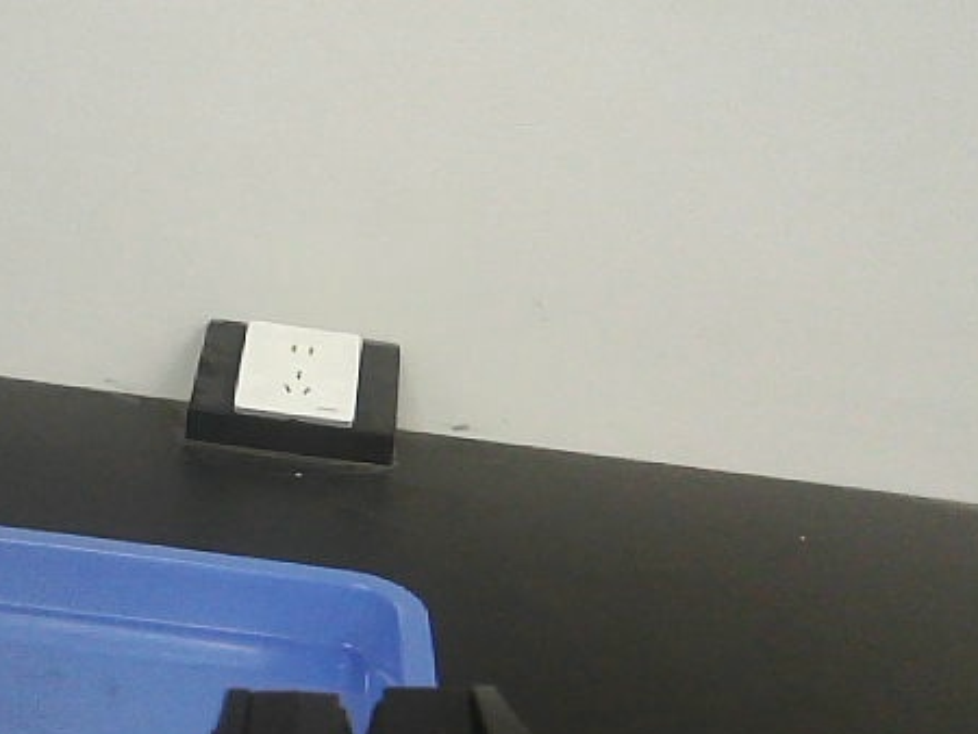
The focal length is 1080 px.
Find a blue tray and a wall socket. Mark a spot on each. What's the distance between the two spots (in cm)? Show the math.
Blue tray: pixel (42, 676), depth ~ 45.3 cm
Wall socket: pixel (298, 372), depth ~ 77.4 cm
Offset across the image ~ 18.4 cm
Depth offset = 77.4 - 45.3 = 32.1 cm
Total distance = sqrt(offset across the image**2 + depth offset**2) = sqrt(18.4**2 + 32.1**2) = 37.0 cm
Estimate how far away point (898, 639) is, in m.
0.61
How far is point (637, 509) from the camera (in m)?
0.74
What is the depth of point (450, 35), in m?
0.74
